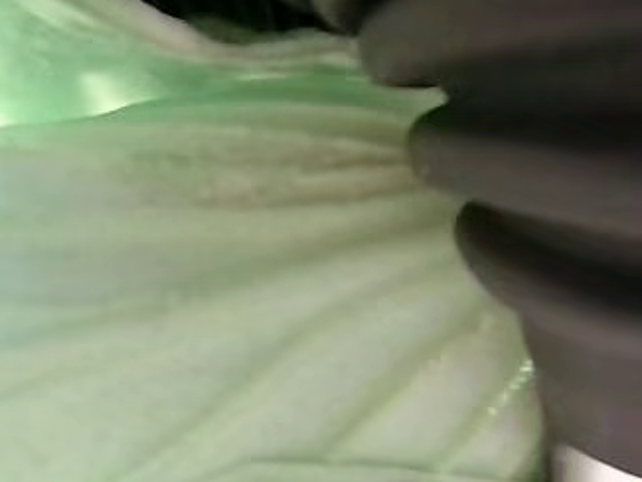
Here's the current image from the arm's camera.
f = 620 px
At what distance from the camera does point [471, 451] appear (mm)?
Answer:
Roughly 96mm.
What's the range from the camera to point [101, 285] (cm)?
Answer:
Maybe 9.0cm.
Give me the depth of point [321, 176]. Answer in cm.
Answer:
About 10.4cm.
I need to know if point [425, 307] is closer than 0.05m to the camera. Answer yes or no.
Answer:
No.
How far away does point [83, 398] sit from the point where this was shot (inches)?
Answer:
3.3in from the camera.
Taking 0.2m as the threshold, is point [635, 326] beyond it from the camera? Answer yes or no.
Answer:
No.
